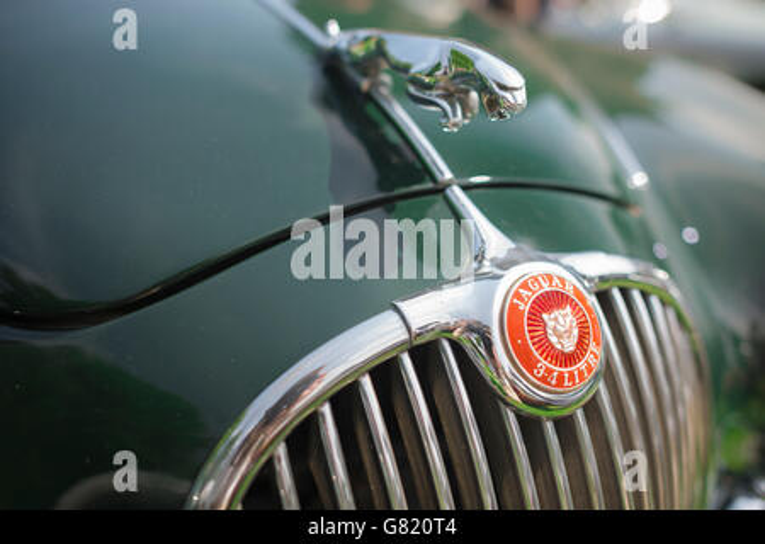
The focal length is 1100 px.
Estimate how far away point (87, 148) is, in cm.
60.1
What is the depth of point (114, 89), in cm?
62.5
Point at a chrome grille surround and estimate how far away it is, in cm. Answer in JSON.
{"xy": [470, 422], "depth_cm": 58.4}
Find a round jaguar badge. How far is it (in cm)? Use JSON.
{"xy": [551, 334], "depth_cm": 59.6}
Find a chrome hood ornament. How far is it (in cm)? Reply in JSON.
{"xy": [436, 72], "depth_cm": 63.6}
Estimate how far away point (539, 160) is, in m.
0.721
